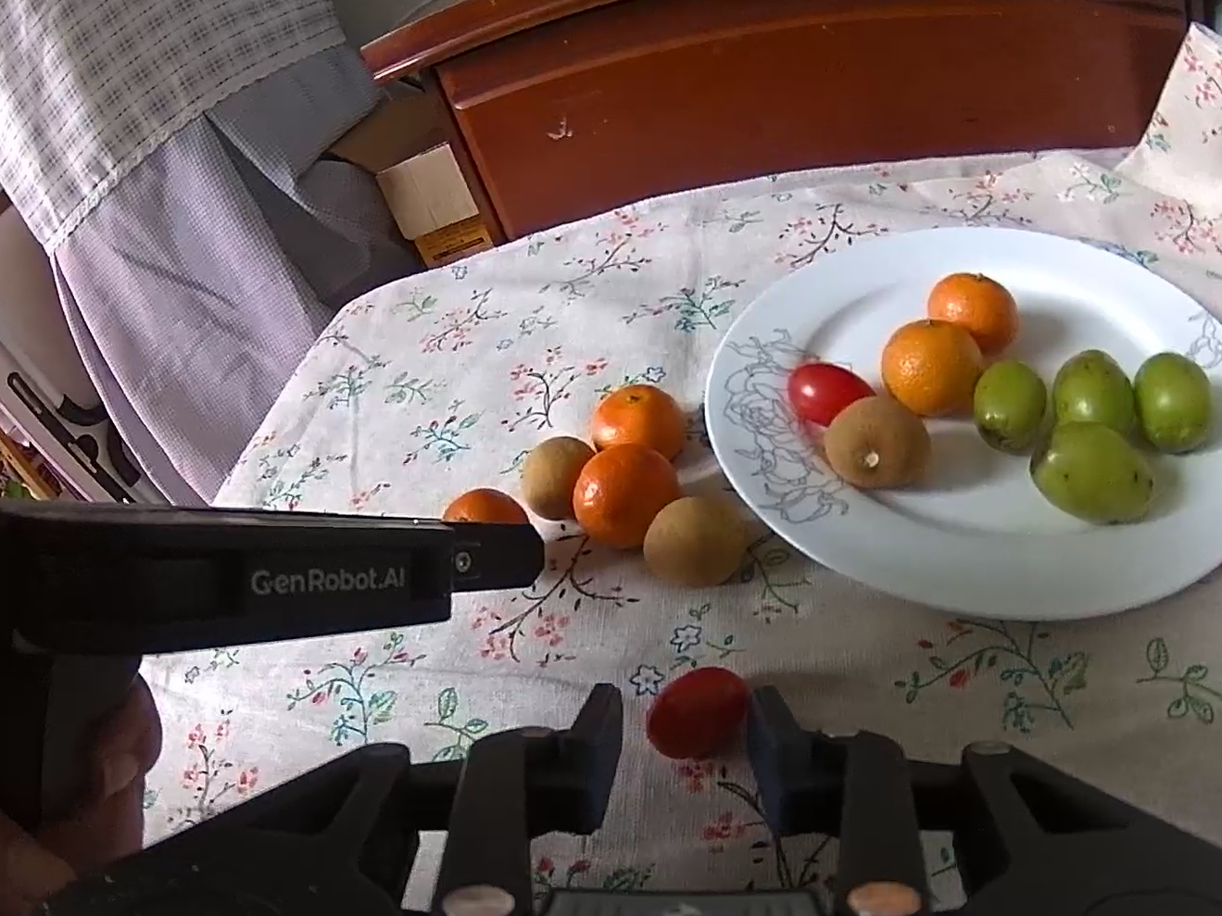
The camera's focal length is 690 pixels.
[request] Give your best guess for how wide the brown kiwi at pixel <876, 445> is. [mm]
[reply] 30mm
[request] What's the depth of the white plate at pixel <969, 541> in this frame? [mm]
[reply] 179mm
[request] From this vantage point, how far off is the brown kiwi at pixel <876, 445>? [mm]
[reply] 190mm
